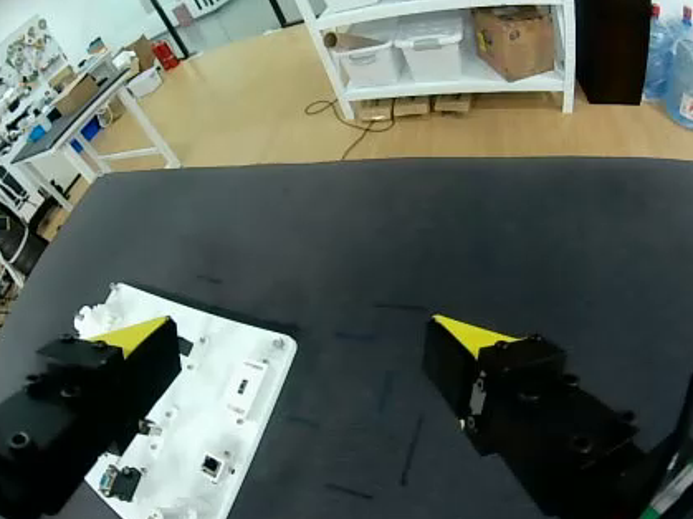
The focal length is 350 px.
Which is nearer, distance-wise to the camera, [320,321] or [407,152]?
[320,321]

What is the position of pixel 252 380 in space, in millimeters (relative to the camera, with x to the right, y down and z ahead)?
(-74, 101, 266)

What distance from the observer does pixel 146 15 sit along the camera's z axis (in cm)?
261.7

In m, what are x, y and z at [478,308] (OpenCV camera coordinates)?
(0.107, 0.042, 0.269)

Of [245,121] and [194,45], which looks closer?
[245,121]

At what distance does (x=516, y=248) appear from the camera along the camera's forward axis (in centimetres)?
28.4

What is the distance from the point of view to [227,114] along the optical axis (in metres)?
2.09

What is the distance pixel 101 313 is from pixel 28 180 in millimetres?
2923

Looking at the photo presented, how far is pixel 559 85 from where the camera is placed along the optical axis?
3.711ft

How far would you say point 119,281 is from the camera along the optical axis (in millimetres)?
426

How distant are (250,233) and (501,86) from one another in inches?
52.60

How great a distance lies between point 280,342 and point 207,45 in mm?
3824

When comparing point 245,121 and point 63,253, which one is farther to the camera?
point 245,121

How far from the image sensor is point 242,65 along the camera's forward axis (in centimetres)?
253.6

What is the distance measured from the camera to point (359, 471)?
229mm

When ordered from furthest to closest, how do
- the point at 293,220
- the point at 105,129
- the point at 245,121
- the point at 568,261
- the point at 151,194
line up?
the point at 105,129, the point at 245,121, the point at 151,194, the point at 293,220, the point at 568,261

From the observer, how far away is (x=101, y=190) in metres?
0.61

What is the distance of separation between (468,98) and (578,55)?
0.58 m

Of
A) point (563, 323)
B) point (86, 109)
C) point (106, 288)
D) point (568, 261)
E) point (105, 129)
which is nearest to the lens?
point (563, 323)

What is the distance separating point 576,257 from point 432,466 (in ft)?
0.67

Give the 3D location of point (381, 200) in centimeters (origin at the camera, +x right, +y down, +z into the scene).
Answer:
(3.7, -6.1, 36.3)

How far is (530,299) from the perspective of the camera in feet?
0.84

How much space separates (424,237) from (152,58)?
13.548 feet
